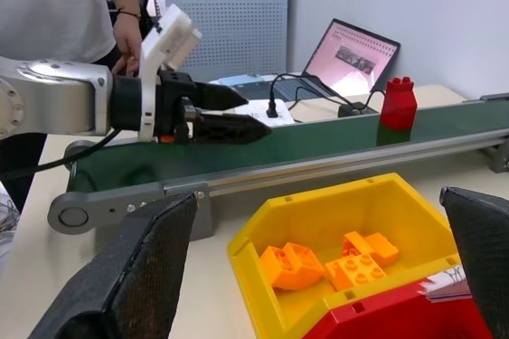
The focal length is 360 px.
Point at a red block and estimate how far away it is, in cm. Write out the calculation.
Location: (399, 109)
Opposite edges: (395, 129), (405, 77)
Size in the image = √((405 - 395)² + (129 - 77)²) = 53 px
Real size ≈ 6.7 cm
Distance = focal length × real size / size in the image = 360 × 6.7 / 53 = 45.5 cm
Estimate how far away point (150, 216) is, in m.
0.08
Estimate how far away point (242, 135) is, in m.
0.33
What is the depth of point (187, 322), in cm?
29.5
